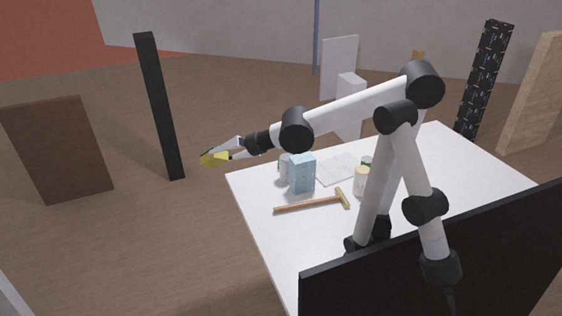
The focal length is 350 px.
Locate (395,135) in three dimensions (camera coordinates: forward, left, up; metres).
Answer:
(0.796, -0.257, 0.051)

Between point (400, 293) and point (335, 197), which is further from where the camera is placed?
point (335, 197)

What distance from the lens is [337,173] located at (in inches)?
62.70

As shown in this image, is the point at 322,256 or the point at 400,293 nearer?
the point at 400,293

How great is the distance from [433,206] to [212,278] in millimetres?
1743

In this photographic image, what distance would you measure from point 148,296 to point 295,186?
1273mm

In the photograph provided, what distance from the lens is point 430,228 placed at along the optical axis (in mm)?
775

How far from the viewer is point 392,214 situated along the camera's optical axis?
4.563 ft

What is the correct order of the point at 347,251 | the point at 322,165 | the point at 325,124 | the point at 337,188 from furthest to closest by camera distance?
the point at 322,165 → the point at 337,188 → the point at 347,251 → the point at 325,124

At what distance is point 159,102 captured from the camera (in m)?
2.576

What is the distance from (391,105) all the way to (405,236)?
0.341 meters

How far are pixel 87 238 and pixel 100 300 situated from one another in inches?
21.93

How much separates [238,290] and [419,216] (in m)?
1.615

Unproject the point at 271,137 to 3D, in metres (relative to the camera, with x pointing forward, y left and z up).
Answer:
(1.011, 0.026, 0.058)

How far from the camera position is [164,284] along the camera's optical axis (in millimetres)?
2167

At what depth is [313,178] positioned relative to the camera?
1.471 metres

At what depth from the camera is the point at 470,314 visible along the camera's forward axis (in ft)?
4.564

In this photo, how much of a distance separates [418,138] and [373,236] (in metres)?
0.809

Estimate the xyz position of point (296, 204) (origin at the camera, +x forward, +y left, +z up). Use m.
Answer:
(1.410, -0.061, -0.183)

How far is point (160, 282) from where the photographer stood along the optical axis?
85.76 inches

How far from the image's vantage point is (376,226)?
1206 millimetres

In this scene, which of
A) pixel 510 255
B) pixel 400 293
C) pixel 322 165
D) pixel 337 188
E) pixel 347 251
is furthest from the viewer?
pixel 322 165

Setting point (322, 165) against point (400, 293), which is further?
point (322, 165)
